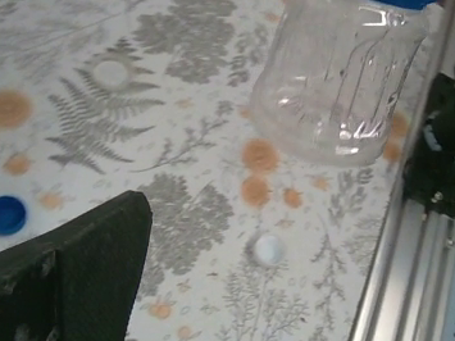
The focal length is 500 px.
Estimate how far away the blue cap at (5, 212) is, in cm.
39.7
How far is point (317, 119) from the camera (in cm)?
19.5
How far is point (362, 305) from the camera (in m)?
0.480
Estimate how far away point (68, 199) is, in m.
0.429
